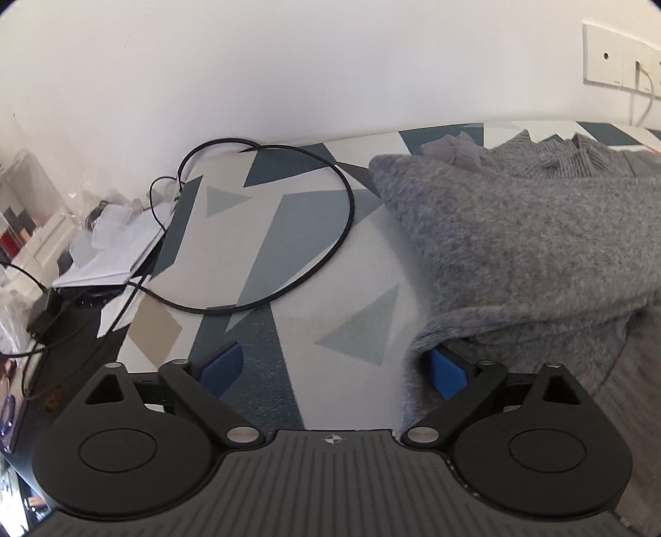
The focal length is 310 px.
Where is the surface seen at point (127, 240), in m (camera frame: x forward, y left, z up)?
(0.353, 0.280, 0.044)

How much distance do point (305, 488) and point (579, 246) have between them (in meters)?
0.19

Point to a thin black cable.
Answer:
(333, 250)

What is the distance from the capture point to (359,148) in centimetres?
34.3

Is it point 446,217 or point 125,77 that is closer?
point 446,217

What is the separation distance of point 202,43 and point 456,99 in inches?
12.83

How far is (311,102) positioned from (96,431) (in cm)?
38.6

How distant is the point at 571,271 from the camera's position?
0.14 metres

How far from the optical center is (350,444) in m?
0.06

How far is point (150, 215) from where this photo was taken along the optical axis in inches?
15.18

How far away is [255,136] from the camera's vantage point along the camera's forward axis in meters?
0.38

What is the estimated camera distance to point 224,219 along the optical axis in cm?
30.8

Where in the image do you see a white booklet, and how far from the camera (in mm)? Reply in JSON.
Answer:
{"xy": [111, 260], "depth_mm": 327}

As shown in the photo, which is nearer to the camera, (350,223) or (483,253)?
(483,253)

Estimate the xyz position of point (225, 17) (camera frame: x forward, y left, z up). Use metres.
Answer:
(0.252, 0.125, 0.299)

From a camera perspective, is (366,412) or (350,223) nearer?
(366,412)

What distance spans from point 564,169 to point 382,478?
0.990 ft

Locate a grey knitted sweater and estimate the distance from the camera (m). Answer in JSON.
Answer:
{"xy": [516, 248], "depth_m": 0.150}

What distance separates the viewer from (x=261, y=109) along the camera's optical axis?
0.35 m

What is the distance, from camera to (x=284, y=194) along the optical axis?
0.31 metres
